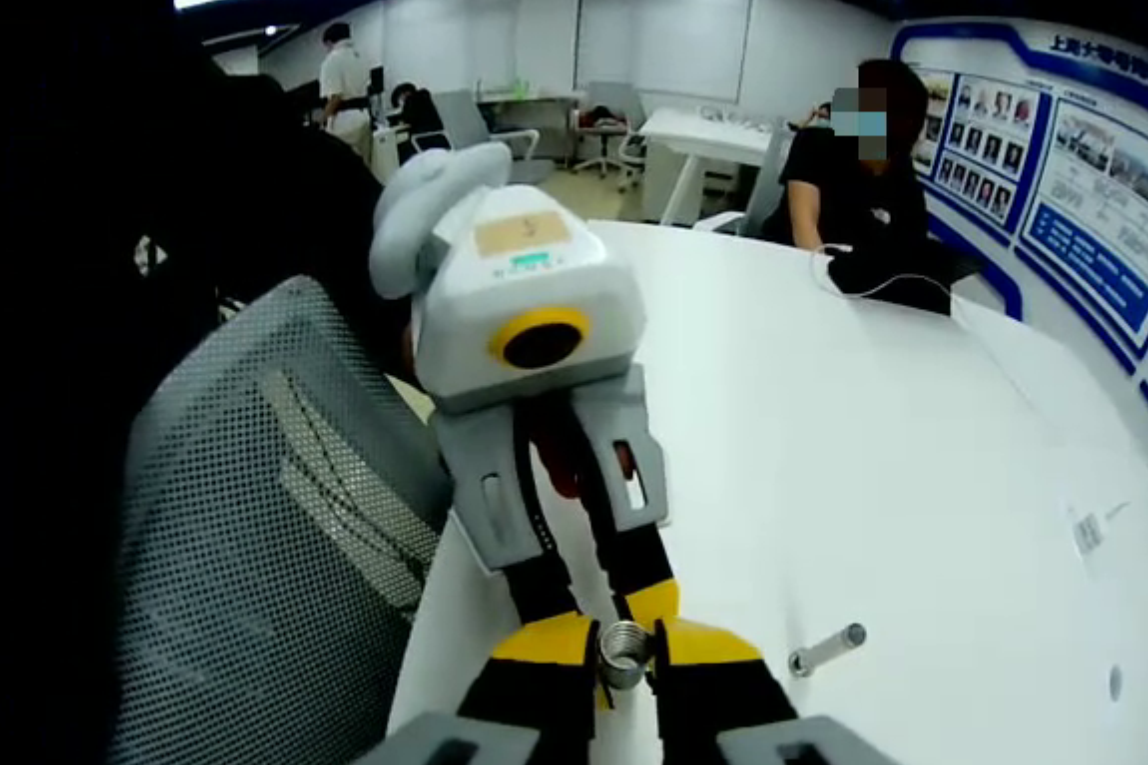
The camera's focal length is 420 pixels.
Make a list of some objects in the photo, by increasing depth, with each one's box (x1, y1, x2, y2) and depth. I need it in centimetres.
silver metal bolt: [789, 623, 866, 677]; 17.8 cm
gray office chair: [693, 118, 795, 238]; 110.3 cm
white desk: [639, 108, 771, 226]; 153.7 cm
gray office chair: [413, 90, 553, 184]; 163.5 cm
white desk: [369, 126, 407, 184]; 237.5 cm
gray office chair: [573, 82, 647, 190]; 302.5 cm
white desk: [477, 90, 585, 166]; 307.9 cm

